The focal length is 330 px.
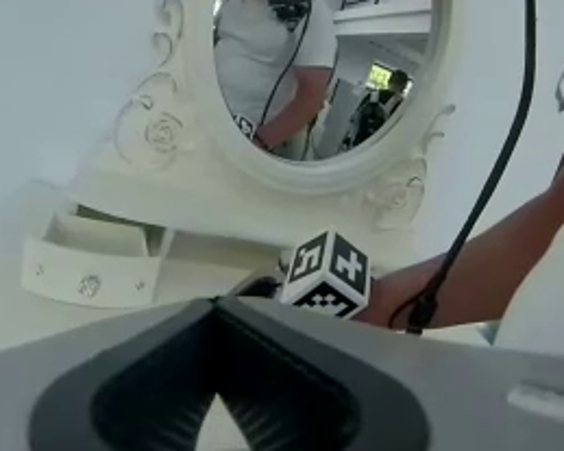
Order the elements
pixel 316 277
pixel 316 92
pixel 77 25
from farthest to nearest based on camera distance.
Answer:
pixel 316 92
pixel 77 25
pixel 316 277

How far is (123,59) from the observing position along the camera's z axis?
46.6 cm

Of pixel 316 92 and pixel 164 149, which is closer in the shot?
pixel 164 149

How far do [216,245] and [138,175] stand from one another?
20.5 cm

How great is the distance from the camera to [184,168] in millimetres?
572

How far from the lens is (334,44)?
1.886 feet

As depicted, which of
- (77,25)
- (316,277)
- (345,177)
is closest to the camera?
(316,277)

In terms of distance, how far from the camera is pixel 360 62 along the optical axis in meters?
0.61

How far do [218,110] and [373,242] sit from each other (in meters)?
0.46

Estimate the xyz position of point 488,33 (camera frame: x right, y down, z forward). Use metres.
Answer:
(0.497, -0.401, 0.639)

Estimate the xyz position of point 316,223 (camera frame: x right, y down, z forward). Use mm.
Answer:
(73, -4, 705)

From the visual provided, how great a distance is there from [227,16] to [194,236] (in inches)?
16.46

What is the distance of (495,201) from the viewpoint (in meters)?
0.87

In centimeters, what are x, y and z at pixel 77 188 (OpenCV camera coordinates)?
(-32.4, -4.8, 45.8)

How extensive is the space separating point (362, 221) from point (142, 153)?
0.49 metres

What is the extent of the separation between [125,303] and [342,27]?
23.87 inches

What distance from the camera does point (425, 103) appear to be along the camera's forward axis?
672mm

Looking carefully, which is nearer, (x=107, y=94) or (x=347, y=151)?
(x=107, y=94)

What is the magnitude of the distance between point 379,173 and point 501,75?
0.41 meters

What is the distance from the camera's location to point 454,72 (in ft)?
2.16

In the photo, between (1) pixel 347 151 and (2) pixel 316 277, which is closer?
(2) pixel 316 277

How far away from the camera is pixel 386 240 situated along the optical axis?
79.6 cm

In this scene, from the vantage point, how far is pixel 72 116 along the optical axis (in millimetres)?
497
